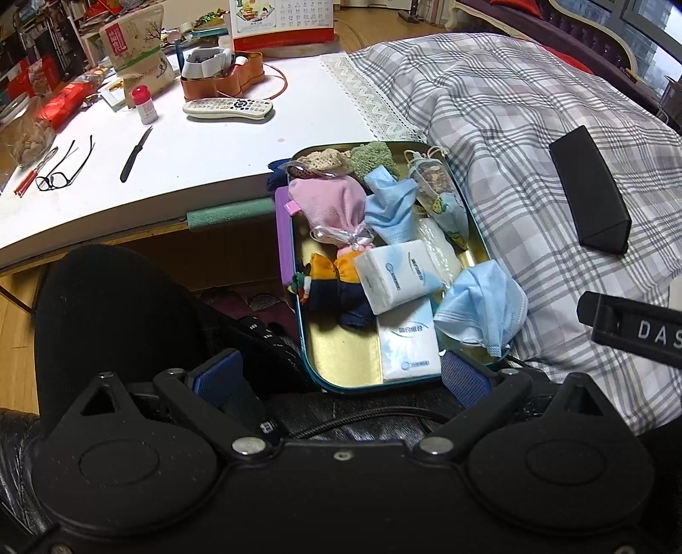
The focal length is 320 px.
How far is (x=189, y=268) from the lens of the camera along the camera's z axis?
0.612 meters

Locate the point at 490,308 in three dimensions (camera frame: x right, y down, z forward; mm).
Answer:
(122, 26, 245)

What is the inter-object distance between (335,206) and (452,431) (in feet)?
0.853

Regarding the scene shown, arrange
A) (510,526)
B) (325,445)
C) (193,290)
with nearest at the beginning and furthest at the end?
(510,526) → (325,445) → (193,290)

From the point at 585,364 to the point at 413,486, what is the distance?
282 millimetres

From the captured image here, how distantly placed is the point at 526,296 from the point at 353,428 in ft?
0.696

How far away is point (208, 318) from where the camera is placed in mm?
214

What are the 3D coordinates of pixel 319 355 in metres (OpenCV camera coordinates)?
(-0.022, 0.070, 0.283)

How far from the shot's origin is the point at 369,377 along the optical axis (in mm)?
274

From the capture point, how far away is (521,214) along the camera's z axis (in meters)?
0.294

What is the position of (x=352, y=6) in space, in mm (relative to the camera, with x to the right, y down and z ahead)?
(65, -2189, 1867)

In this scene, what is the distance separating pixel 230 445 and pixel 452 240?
1.056 ft

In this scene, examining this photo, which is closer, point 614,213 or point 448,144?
point 614,213

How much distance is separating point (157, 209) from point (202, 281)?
0.230 meters

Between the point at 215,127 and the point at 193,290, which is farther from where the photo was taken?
the point at 193,290

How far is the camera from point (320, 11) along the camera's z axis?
546 mm

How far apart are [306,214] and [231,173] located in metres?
0.177

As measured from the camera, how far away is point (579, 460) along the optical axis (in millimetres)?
44

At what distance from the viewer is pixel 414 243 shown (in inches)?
11.13

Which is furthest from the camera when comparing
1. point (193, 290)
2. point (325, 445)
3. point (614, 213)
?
point (193, 290)

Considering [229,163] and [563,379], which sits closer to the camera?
[563,379]

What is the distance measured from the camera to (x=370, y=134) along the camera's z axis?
0.463 metres

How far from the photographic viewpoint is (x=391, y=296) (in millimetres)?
242
